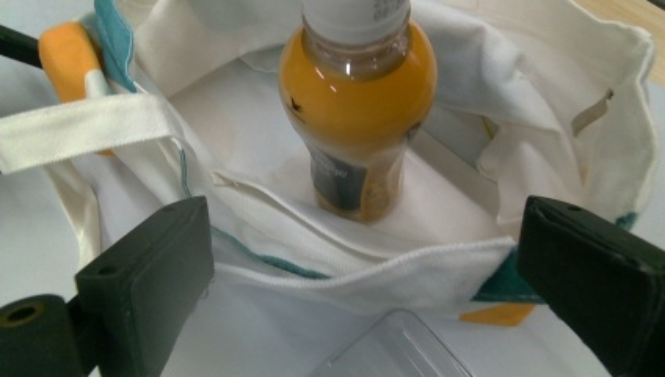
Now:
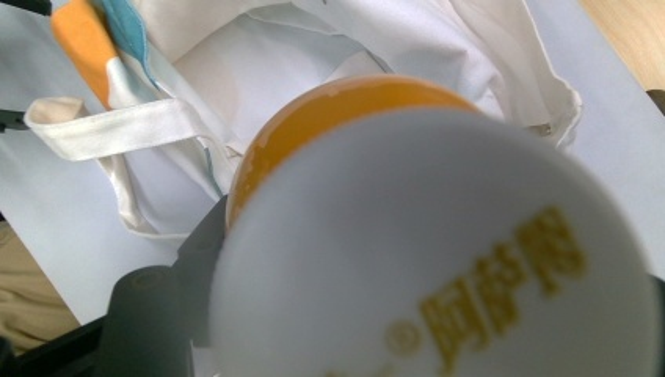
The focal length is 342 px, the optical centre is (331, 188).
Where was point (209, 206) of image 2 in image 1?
hidden
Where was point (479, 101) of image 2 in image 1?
[509, 83]
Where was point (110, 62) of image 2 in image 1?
[90, 72]
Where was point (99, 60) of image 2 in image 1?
[79, 72]
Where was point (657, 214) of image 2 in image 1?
out of view
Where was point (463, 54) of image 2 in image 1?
[481, 30]
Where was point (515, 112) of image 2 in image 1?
[553, 106]
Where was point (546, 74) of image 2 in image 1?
[587, 33]
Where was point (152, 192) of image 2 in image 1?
hidden
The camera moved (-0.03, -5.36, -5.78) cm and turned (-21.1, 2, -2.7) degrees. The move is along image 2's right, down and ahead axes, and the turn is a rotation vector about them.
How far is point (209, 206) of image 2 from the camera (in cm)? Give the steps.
In image 1: hidden, so can't triangulate
Estimated depth ≈ 28.9 cm
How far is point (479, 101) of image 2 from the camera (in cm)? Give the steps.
In image 1: (509, 83)
Lens distortion: small
Corrected for the turn = (509, 83) rotated by (21.1, -2, 2.7) degrees = (538, -66)
Shift in y = -66 − 101 = -167 px
Pixels from centre = -66 − 188 = -254 px
Depth = (focal length × move down − pixels from centre × move ahead) / shift = (342 × (-5.36) − (-254) × (-5.78)) / (-167) = (-1833.12 − 1468.12) / (-167) = -3301.24 / (-167) = 19.8 cm
